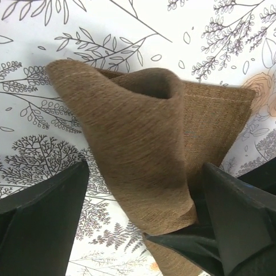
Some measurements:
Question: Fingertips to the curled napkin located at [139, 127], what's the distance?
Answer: Approx. 2.0 in.

